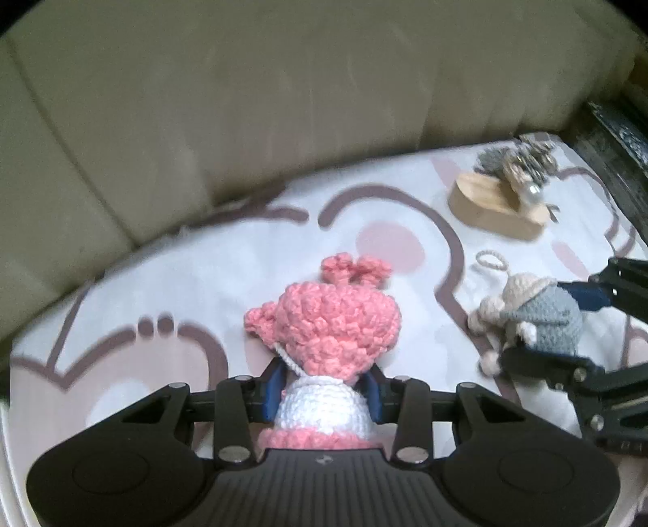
Can you tell if the pink crochet doll at (328, 328) is more than 0.07 metres away from the camera? Reply YES or NO.
Answer: YES
Farther one, the spot at (299, 164) or the beige cushion wall at (243, 101)?
Answer: spot at (299, 164)
Can you tell how far the spot at (280, 262) is from the camera? [meters] Just the number.
Answer: 0.178
Say the depth of the spot at (483, 342). [meters] Just the number.
Answer: 0.154
From where this photo was taken, how far away is the spot at (325, 102)? [meters] Just the number.
Answer: 0.158
What distance is the spot at (173, 143) from the camera at? [meters] Just the number.
Answer: 0.132
Now find how far the beige cushion wall at (243, 101) is from the pink crochet doll at (328, 328). [meters] Just the number.
Answer: 0.133
